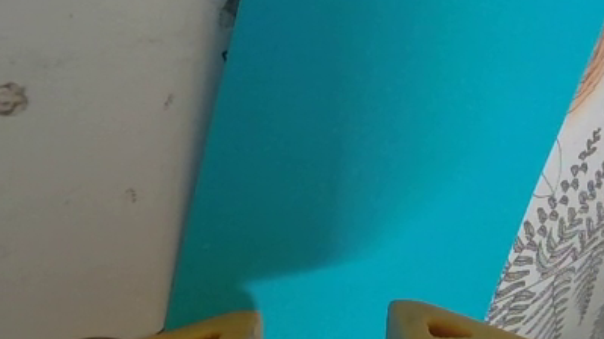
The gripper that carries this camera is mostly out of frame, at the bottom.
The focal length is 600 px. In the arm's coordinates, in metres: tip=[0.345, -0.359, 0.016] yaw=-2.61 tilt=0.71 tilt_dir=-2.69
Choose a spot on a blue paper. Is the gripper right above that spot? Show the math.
Blue paper: pixel (414, 41)
Where the gripper would land: (305, 319)
Gap right in the picture ≈ 0.021 m
Gap up in the picture ≈ 0.043 m
Picture right, in the arm's axes = (cos(yaw), sin(yaw)) = (cos(-2.61), sin(-2.61)) = (-0.862, -0.507)
Picture up, in the arm's axes = (-sin(yaw), cos(yaw)) = (0.507, -0.862)
Move = gap right · picture right + gap up · picture up = 0.021 · (-0.862, -0.507) + 0.043 · (0.507, -0.862) = (0.004, -0.048) m
New position = tip + move = (0.345, -0.359) + (0.004, -0.048) = (0.349, -0.407) m
Length of the move = √(0.004² + (-0.048)²) = 0.048 m
Lined up (within 0.02 m)? 0.048 ≥ 0.02, so no
